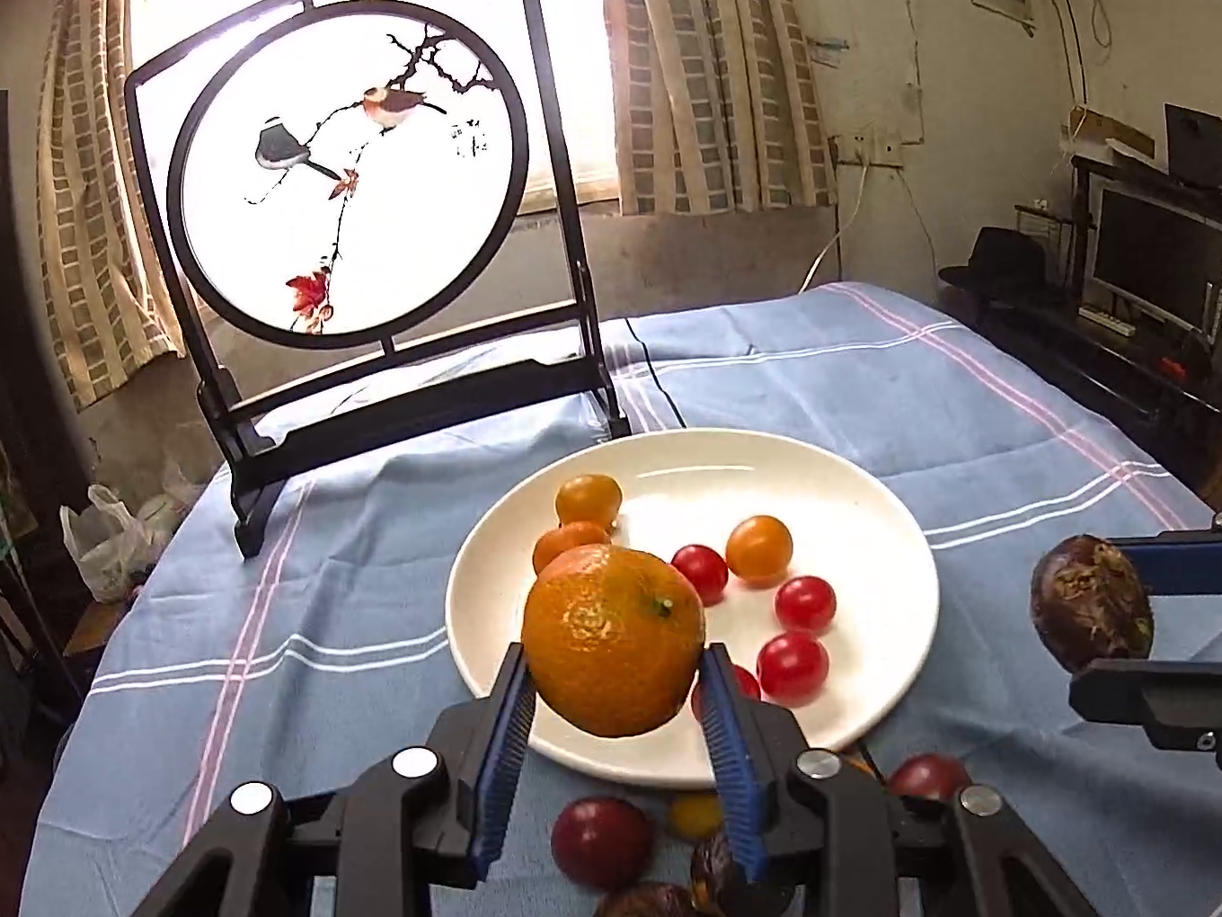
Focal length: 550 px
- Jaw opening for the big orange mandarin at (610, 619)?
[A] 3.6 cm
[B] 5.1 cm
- A
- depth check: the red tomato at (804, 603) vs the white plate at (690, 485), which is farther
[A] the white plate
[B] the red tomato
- A
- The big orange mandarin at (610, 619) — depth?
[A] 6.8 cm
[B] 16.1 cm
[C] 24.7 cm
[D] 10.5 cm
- D
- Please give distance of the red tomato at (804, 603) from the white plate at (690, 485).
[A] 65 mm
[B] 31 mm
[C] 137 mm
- C
